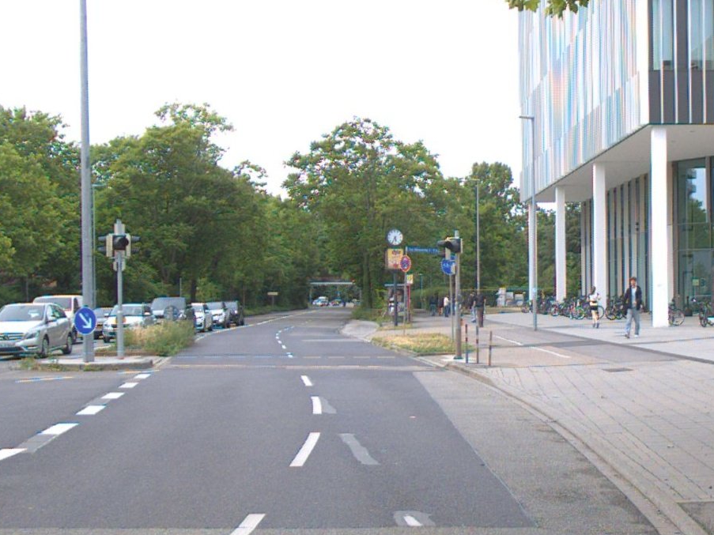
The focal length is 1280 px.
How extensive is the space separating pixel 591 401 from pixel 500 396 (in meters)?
2.19

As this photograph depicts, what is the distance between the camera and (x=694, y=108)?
5272 centimetres

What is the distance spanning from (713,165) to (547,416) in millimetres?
51574

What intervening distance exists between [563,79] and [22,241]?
31.9 meters

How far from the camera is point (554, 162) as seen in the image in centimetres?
7810

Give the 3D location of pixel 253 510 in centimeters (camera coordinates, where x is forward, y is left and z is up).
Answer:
(942, 75, -170)

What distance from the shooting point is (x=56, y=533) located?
8.54m

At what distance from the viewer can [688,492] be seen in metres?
9.72

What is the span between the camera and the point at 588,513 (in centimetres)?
909

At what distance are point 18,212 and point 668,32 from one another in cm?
3949

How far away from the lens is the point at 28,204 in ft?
247

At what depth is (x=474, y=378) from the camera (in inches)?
1011

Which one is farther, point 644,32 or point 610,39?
point 610,39

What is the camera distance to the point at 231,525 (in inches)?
350

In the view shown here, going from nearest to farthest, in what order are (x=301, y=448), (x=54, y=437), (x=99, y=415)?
(x=301, y=448) < (x=54, y=437) < (x=99, y=415)

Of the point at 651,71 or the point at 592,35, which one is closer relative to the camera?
the point at 651,71

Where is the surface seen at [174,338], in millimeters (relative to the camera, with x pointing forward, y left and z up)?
(40615, 5675, -2123)

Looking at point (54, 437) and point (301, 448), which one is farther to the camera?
point (54, 437)

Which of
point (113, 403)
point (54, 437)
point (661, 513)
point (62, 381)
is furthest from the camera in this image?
point (62, 381)

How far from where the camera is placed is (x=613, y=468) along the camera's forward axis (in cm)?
1167

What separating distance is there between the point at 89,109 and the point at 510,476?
21403 mm

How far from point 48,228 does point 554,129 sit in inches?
1200

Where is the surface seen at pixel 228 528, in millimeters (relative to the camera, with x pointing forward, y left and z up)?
(8614, 859, -1667)
